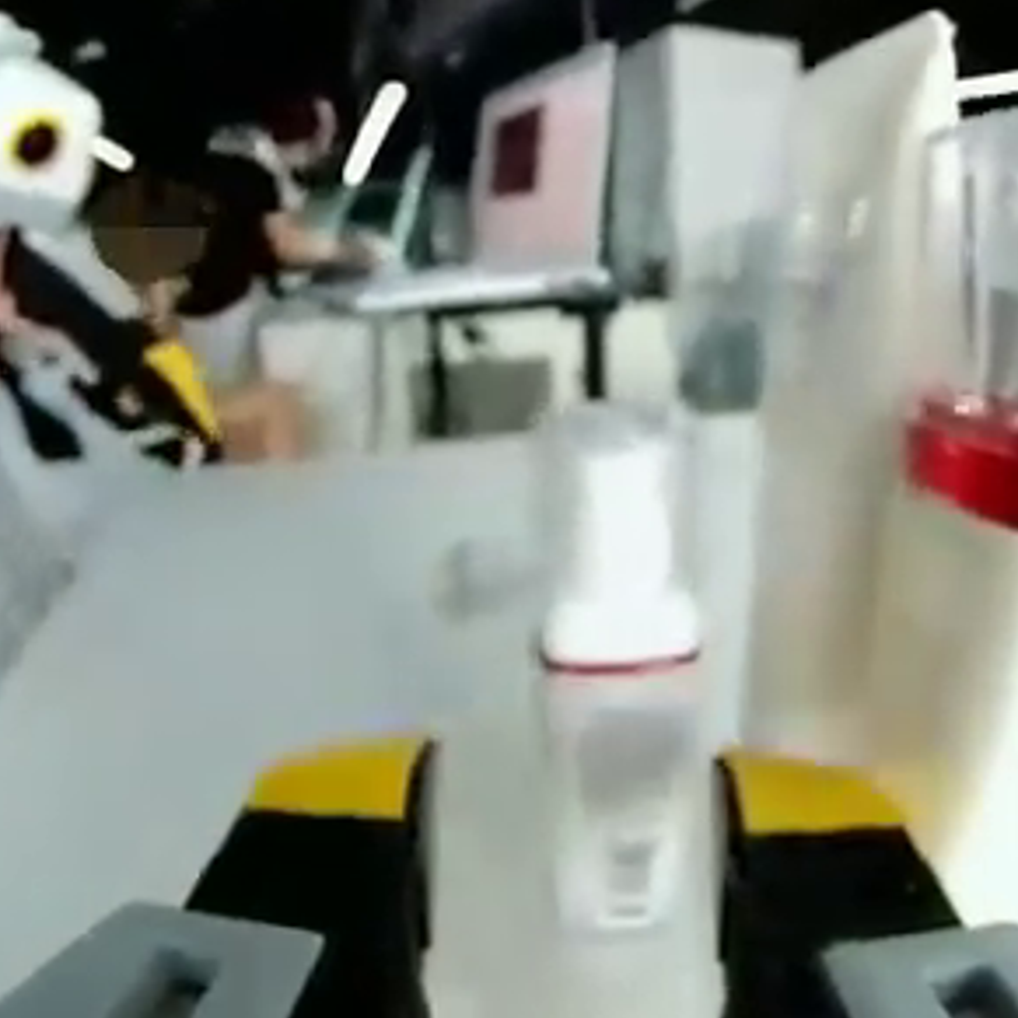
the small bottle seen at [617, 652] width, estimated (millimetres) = 27
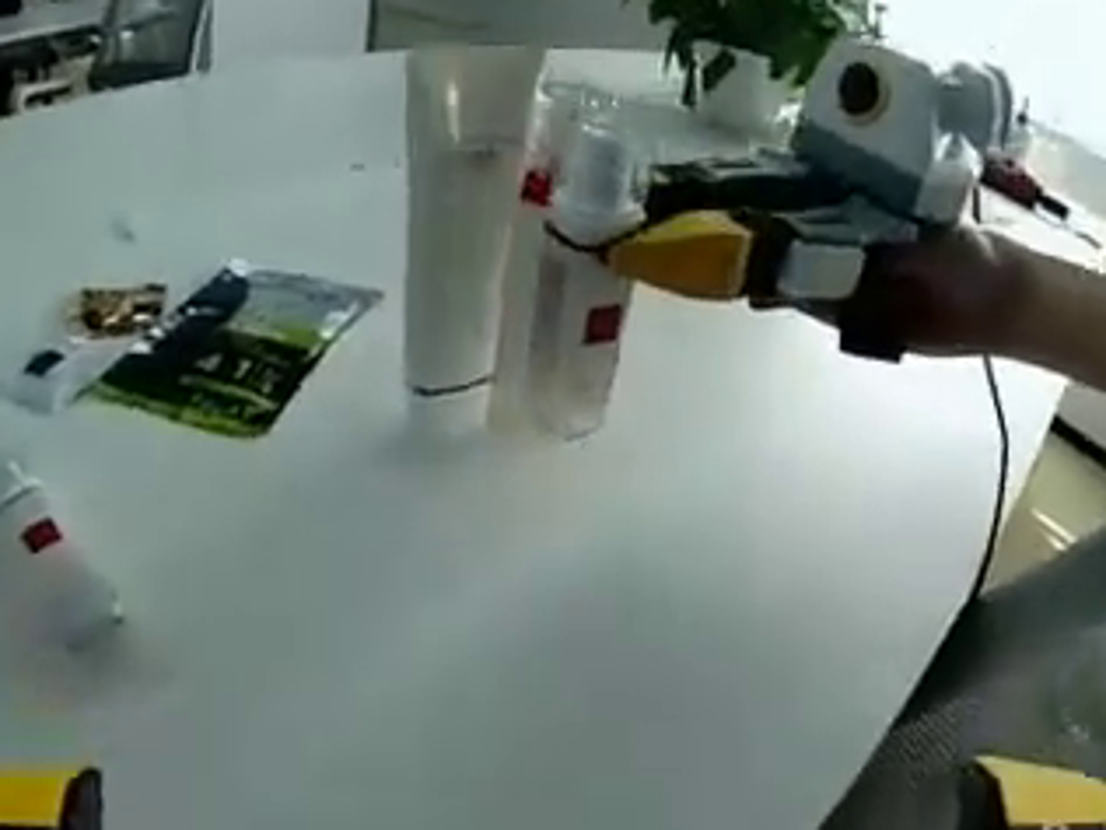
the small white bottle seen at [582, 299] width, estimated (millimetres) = 31
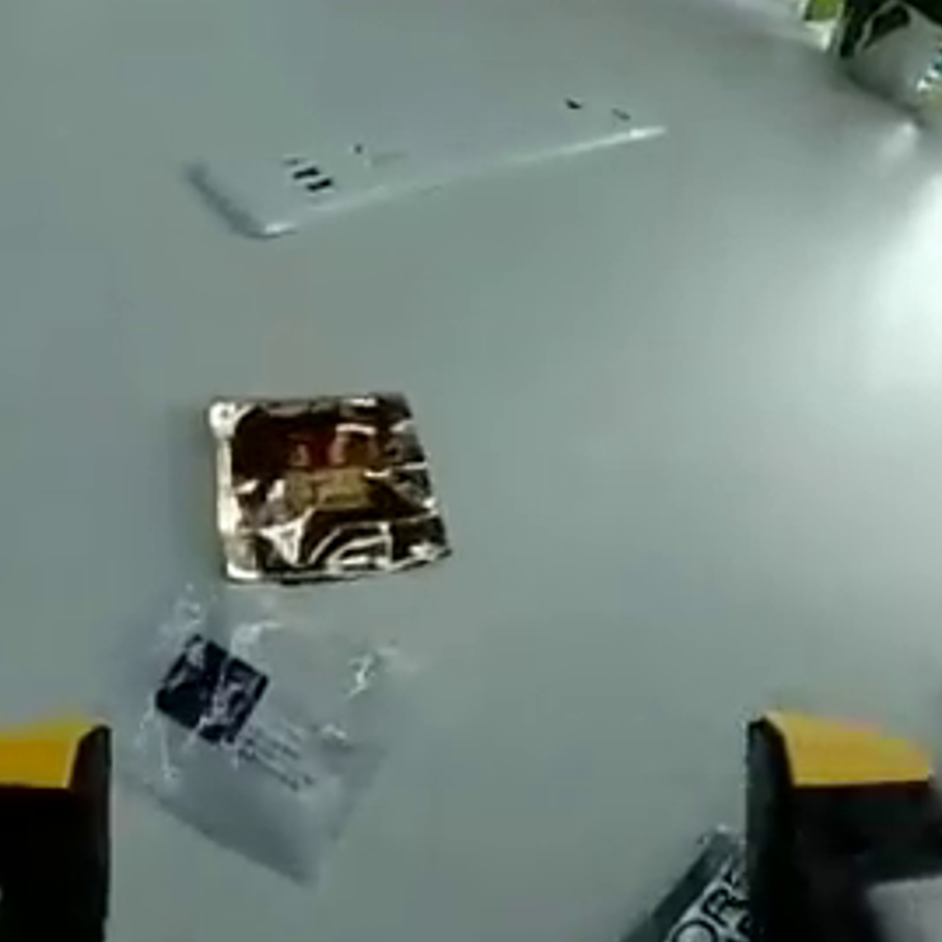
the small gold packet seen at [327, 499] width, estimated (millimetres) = 61
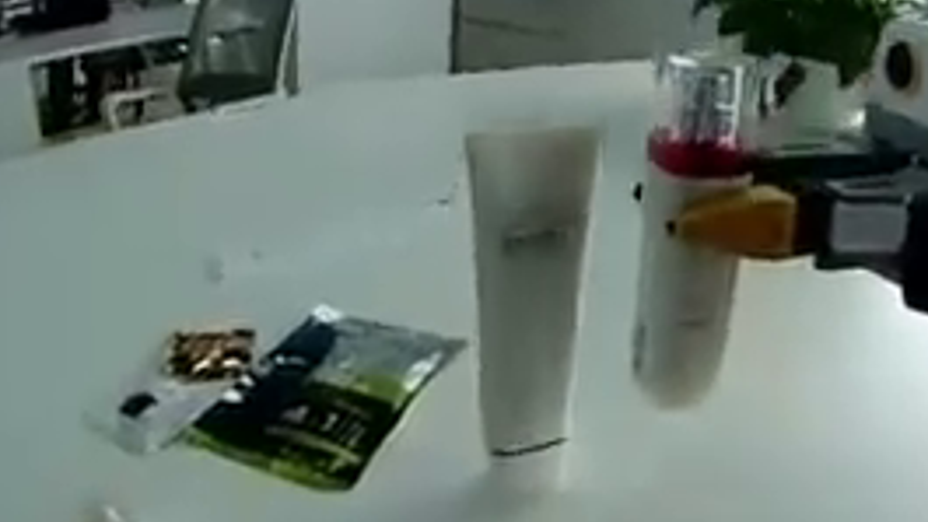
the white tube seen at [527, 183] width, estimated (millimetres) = 44
